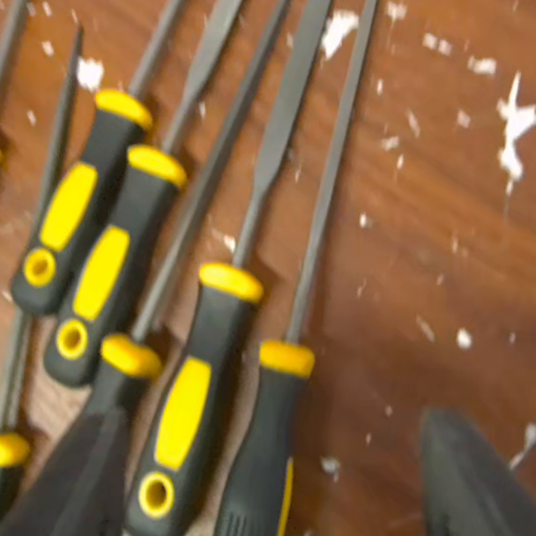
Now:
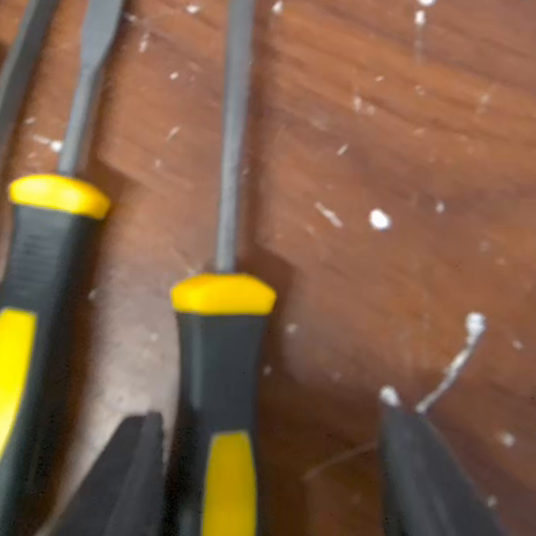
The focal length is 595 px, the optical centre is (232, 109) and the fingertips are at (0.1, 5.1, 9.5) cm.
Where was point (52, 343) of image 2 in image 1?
[220, 389]
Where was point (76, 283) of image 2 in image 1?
[236, 347]
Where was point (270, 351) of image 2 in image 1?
[369, 424]
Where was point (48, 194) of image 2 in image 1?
[226, 280]
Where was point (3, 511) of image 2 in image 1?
[179, 503]
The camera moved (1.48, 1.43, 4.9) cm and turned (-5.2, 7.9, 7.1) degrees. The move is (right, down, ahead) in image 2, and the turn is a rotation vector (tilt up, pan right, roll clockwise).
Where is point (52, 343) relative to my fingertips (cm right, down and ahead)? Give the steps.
In image 1: (220, 389)
Lens distortion: small
With the camera's turn undone = (220, 389) rotated by (5.2, -7.9, -7.1) degrees = (170, 332)
Shift in x = 170 − 52 = 118 px
Pixels from centre = 170 − 232 = -62 px
Depth = (focal length × move right − pixels from centre × move ahead) / shift = (595 × 1.48 − (-62) × 4.9) / 118 = (880.6 − (-303.8)) / 118 = 1184.4 / 118 = 10.0 cm
Right of the camera ≈ -3.0 cm
Down from the camera ≈ 3.7 cm
From the fingertips = (right, down, depth) − fingertips = (-3.0, 3.7, 10.0) − (0.1, 5.1, 9.5) = (-3.1, -1.4, 0.5) cm
Would the fingertips close on that exact spot? maybe
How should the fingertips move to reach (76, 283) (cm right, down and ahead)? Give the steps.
In image 1: (236, 347)
Lens distortion: small
With the camera's turn undone = (236, 347) rotated by (5.2, -7.9, -7.1) degrees = (180, 290)
Shift in x = 180 − 76 = 104 px
Pixels from centre = 180 − 232 = -52 px
Depth = (focal length × move right − pixels from centre × move ahead) / shift = (595 × 1.48 − (-52) × 4.9) / 104 = (880.6 − (-254.8)) / 104 = 1135.4 / 104 = 10.9 cm
Right of the camera ≈ -2.9 cm
Down from the camera ≈ 3.0 cm
From the fingertips = (right, down, depth) − fingertips = (-2.9, 3.0, 10.9) − (0.1, 5.1, 9.5) = (-3.0, -2.1, 1.4) cm
Would the fingertips close on that exact spot? no
